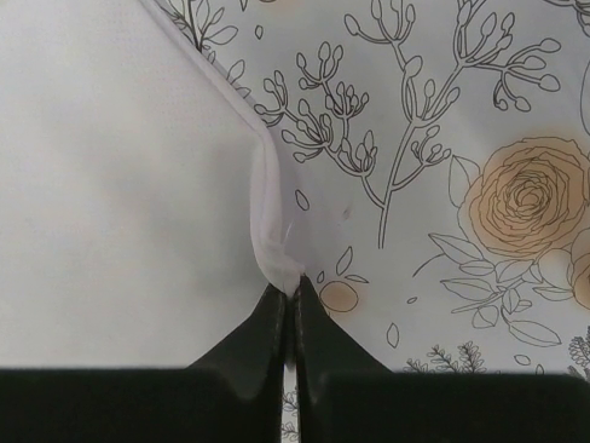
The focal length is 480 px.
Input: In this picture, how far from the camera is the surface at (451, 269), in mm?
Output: 150 mm
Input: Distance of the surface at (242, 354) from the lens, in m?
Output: 0.086 m
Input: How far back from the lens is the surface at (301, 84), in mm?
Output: 128 mm
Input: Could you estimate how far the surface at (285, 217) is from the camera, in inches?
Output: 5.7 in
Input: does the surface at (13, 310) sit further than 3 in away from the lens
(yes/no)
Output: yes
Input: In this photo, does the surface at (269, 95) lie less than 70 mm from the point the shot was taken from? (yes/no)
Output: no
